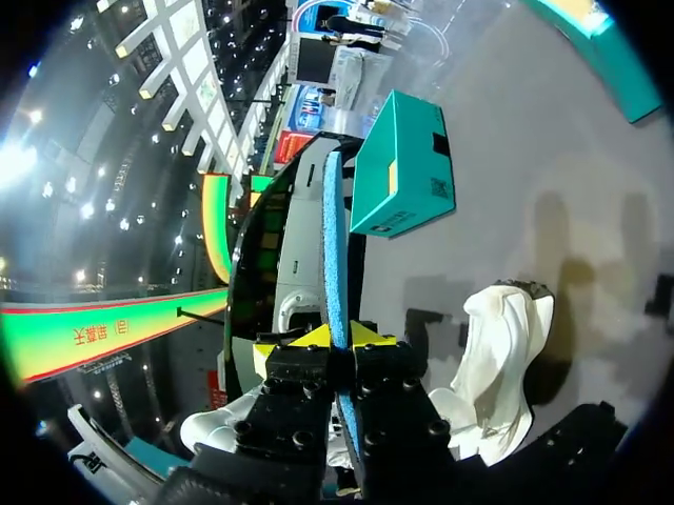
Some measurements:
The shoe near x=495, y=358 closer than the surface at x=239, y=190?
yes
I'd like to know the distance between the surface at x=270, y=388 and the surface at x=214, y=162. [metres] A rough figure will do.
7.98 m
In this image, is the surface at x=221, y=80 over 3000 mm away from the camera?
yes
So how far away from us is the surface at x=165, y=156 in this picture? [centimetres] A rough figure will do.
415 cm
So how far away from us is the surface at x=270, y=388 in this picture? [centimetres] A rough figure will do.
7 cm
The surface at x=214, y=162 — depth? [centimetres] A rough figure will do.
626 cm
